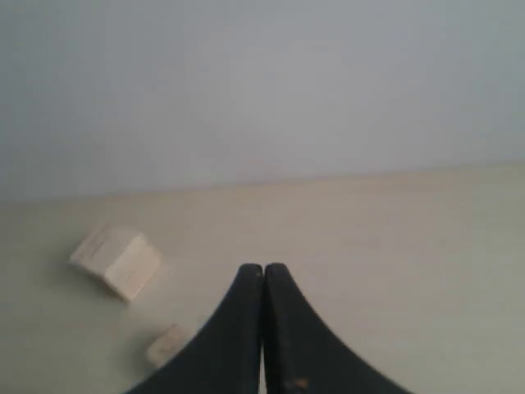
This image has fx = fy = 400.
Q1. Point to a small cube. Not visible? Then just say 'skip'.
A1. (166,345)

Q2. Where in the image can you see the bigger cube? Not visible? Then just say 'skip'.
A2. (117,261)

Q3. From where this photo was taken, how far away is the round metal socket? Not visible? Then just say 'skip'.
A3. skip

